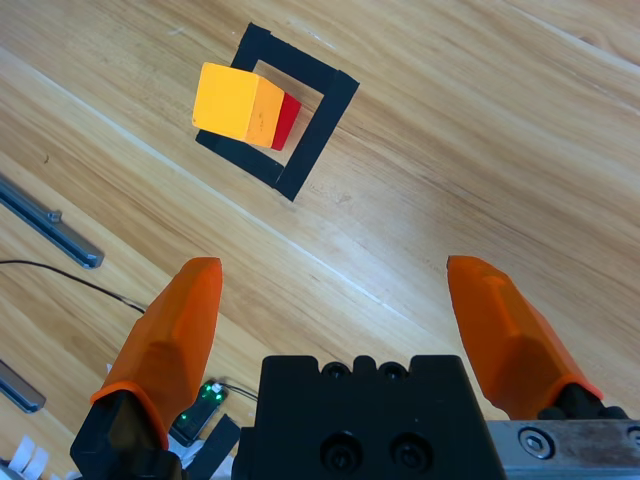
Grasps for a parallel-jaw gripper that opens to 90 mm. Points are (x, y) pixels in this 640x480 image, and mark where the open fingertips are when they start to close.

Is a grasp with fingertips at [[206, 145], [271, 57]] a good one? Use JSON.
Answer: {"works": true}

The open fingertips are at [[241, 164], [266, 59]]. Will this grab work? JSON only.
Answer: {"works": true}

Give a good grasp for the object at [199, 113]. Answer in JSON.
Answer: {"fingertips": [[243, 171], [255, 49]]}

